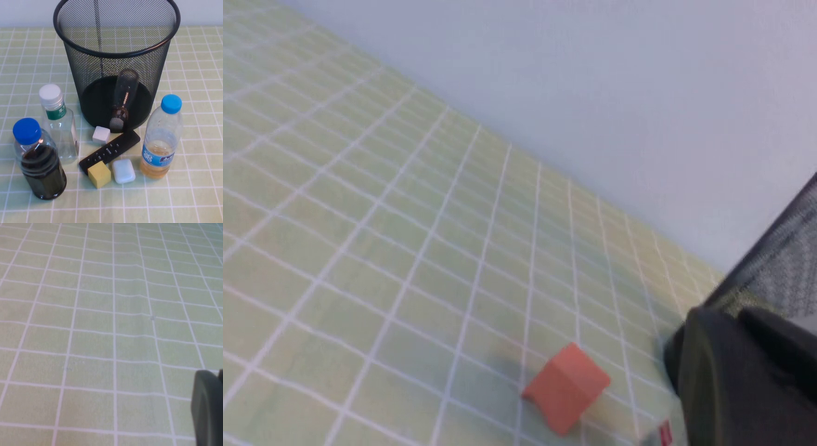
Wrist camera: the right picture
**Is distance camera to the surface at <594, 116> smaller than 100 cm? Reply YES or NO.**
YES

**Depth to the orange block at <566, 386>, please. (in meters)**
approximately 0.346 m

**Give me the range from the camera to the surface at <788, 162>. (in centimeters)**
approximately 76.8 cm

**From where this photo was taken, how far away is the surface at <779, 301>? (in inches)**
approximately 17.8 in

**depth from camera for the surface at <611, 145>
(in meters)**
approximately 0.785 m

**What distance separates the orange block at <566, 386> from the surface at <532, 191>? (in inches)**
approximately 14.3 in

